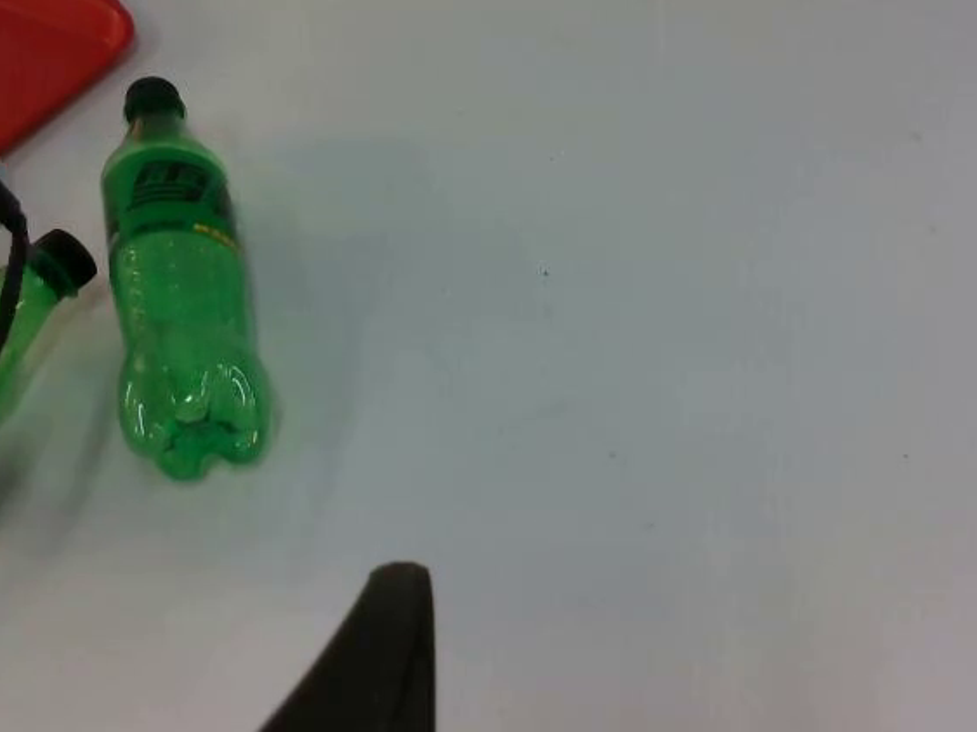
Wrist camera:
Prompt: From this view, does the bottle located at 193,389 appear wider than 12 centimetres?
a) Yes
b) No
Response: b

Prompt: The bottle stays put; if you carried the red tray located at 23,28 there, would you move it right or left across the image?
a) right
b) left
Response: a

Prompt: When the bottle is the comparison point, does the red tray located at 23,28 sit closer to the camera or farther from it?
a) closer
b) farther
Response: b

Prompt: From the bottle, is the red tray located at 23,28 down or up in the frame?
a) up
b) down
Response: a

